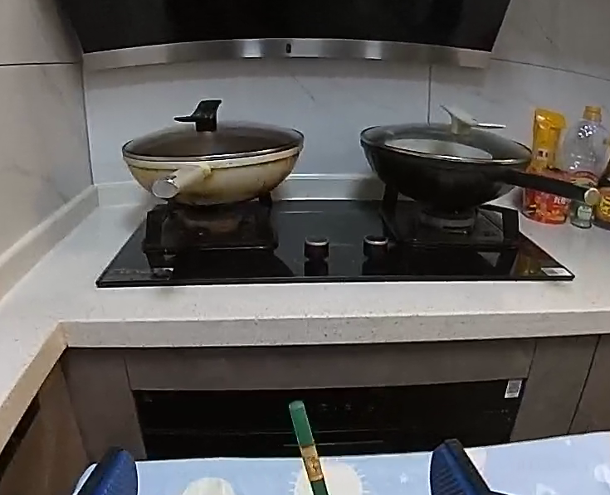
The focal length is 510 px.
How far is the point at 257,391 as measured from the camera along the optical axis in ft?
2.244

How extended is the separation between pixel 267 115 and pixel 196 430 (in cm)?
70.9

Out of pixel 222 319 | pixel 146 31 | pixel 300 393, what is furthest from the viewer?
pixel 146 31

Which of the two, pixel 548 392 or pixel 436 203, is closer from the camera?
pixel 548 392

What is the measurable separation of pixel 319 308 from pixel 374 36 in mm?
648

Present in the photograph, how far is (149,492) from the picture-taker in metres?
0.412

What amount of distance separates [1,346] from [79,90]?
698mm

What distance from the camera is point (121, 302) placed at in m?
0.669

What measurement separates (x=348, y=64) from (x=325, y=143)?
0.192 meters

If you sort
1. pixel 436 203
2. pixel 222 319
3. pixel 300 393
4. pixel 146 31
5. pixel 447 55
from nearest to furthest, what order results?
pixel 222 319 → pixel 300 393 → pixel 436 203 → pixel 146 31 → pixel 447 55

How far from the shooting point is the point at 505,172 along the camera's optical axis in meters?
0.773

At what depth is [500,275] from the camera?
2.516ft

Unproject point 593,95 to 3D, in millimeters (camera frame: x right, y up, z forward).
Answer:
(750, 416, 1142)

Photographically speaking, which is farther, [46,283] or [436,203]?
[436,203]

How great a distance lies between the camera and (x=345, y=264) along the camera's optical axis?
2.577ft

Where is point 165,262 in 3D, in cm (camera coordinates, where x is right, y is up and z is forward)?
(-22.0, -2.1, 78.9)

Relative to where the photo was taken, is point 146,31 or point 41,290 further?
point 146,31

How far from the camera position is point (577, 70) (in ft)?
3.674

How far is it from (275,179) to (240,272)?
0.183m

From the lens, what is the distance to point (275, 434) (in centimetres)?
71.5

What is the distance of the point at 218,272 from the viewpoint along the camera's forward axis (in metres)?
0.756

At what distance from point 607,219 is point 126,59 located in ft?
3.701

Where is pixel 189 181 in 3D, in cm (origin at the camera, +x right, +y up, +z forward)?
(-16.5, 9.7, 72.3)
